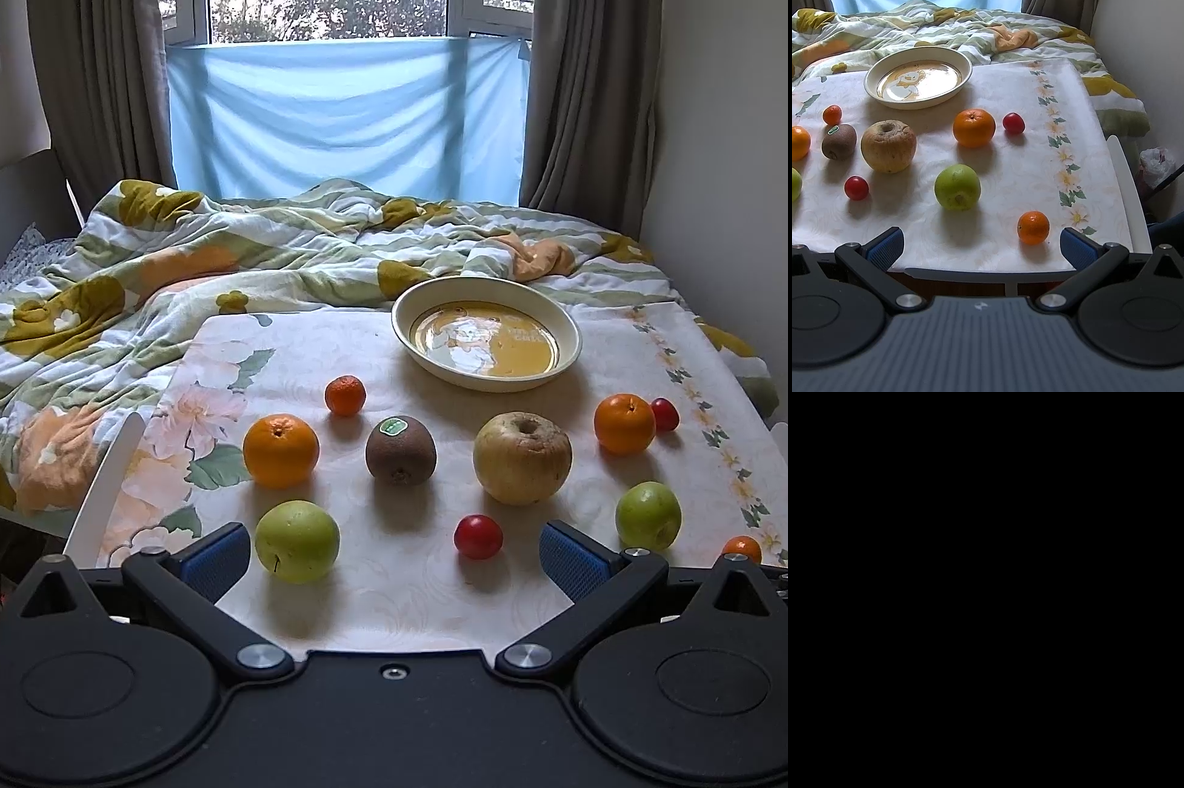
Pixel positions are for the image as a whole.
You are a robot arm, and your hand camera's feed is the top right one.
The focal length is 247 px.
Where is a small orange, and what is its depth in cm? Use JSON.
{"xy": [1034, 227], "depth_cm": 24.8}
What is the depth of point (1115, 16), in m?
0.90
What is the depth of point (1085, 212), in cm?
28.7
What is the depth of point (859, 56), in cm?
77.2
